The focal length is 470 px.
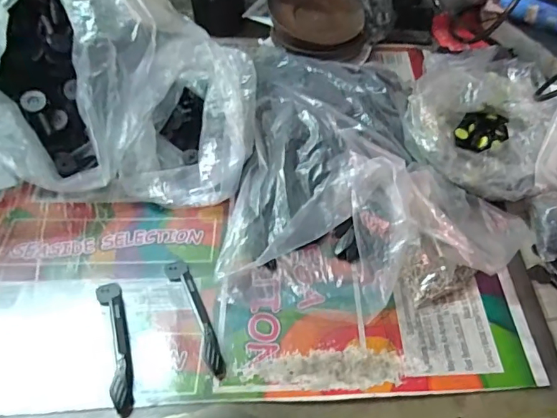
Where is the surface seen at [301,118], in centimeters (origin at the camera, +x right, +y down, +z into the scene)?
(2.4, -8.2, 44.3)

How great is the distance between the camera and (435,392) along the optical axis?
0.304 metres

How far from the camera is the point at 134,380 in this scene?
324 millimetres

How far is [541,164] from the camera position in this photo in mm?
387

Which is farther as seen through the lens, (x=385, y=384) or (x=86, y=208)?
(x=86, y=208)

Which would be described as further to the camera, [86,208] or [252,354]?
[86,208]

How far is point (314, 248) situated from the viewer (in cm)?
39.7

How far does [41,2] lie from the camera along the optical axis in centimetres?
47.6

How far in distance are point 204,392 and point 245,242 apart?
12.0 cm

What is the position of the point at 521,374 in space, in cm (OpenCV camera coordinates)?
(17.5, 11.9, 30.9)

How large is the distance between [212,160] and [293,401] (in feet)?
0.715

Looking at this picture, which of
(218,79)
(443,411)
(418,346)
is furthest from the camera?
(218,79)

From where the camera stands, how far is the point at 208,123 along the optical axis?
1.435 feet

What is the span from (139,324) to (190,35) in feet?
0.783

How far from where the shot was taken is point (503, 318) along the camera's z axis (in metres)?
0.342

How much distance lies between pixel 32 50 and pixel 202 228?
0.748ft

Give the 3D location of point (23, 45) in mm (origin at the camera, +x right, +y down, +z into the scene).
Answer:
(-226, -144, 475)

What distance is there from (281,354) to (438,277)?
0.457 feet

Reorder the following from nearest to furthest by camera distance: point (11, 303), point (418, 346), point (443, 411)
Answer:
1. point (443, 411)
2. point (418, 346)
3. point (11, 303)

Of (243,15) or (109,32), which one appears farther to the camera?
(243,15)

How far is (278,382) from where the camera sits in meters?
0.315

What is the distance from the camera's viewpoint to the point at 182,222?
42.3cm

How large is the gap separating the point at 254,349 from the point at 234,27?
46.0 centimetres
